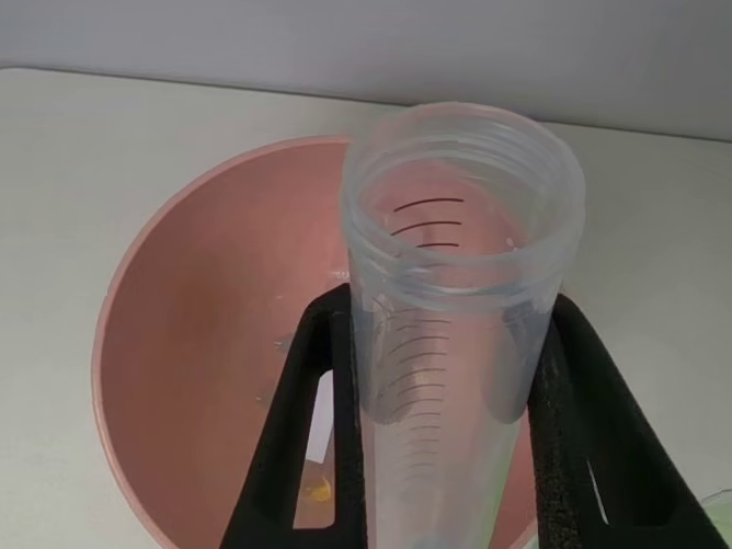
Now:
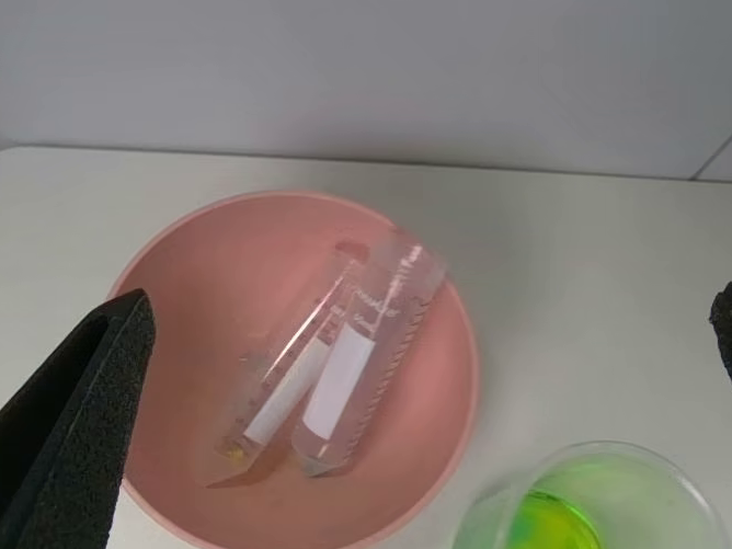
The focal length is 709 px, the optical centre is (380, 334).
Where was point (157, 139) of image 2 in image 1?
[180, 68]
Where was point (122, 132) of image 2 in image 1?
[138, 56]
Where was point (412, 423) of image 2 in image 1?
hidden
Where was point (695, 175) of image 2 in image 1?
out of view
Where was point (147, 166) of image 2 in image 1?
[167, 100]
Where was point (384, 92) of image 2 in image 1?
[468, 21]
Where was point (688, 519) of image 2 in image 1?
out of view
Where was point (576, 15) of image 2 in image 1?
out of view
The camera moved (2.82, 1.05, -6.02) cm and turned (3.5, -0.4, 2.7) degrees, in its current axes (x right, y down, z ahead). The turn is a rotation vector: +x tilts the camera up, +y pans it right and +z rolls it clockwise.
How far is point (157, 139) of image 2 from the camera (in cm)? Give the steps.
Same point in image 1: (180, 68)
Lens distortion: small
Corrected for the turn = (180, 68) rotated by (-3.5, 0.4, -2.7) degrees = (178, 126)
Disparity in x = 178 - 157 = 21 px
Pixels from centre = 178 - 380 = -202 px
Depth = (focal length · move right - pixels from centre · move ahead) / disparity = (709 · 2.82 - (-202) · (-6.02)) / 21 = (1999.38 - 1216.04) / 21 = 783.34 / 21 = 37.3 cm
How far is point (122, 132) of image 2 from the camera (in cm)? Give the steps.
Same point in image 1: (138, 56)
Lens distortion: small
Corrected for the turn = (138, 56) rotated by (-3.5, 0.4, -2.7) degrees = (137, 117)
Disparity in x = 137 - 122 = 15 px
Pixels from centre = 137 - 380 = -243 px
Depth = (focal length · move right - pixels from centre · move ahead) / disparity = (709 · 2.82 - (-243) · (-6.02)) / 15 = (1999.38 - 1462.86) / 15 = 536.52 / 15 = 35.8 cm
